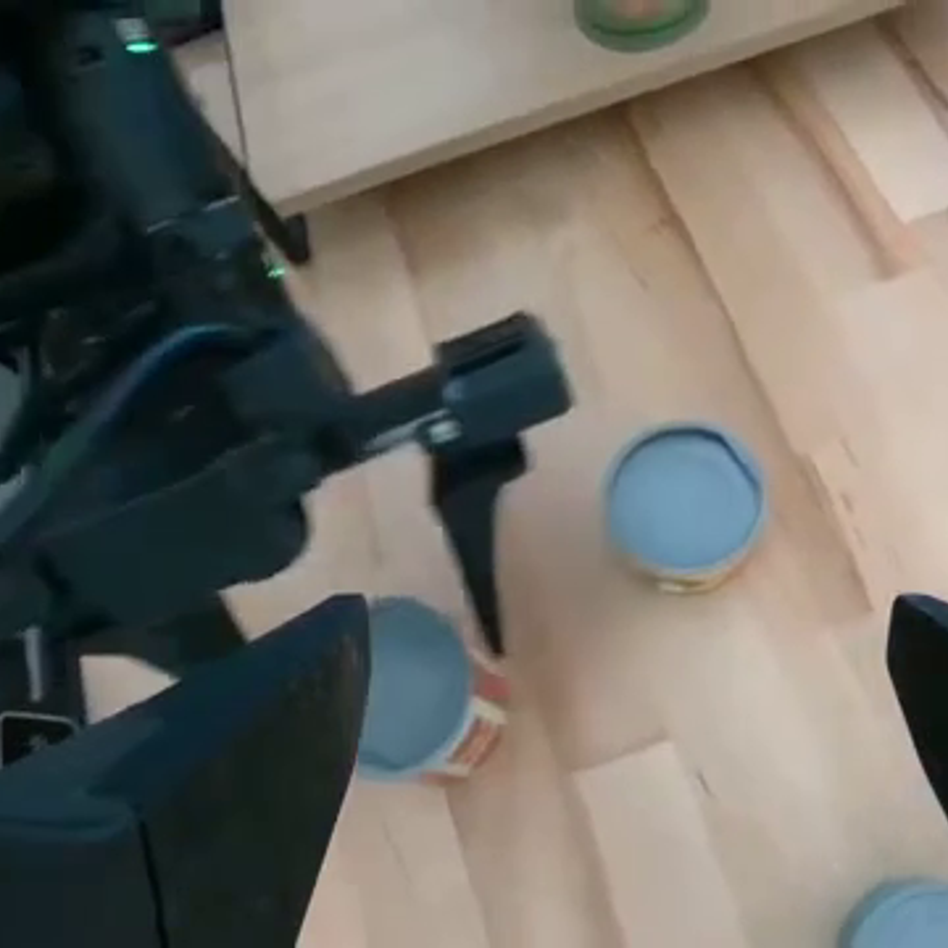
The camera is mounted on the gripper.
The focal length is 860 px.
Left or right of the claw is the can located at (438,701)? left
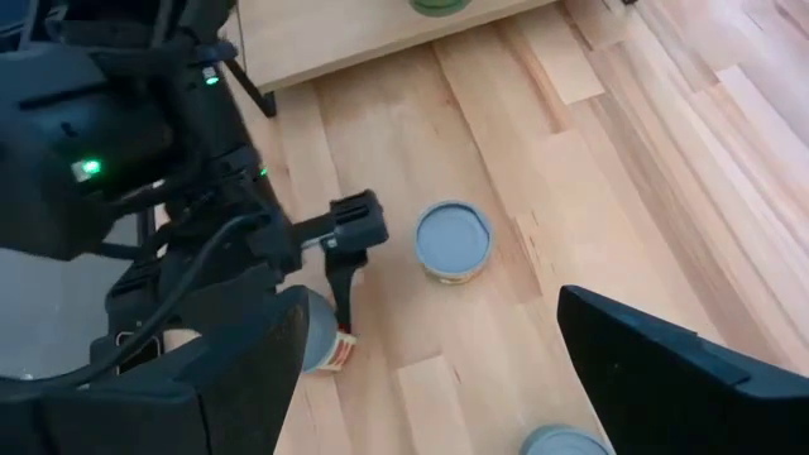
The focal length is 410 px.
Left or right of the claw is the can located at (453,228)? right
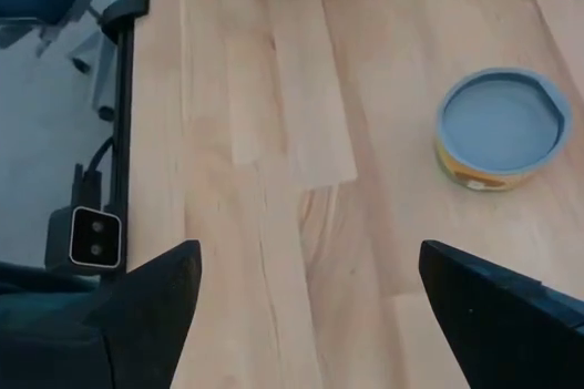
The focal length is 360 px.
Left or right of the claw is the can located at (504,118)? right
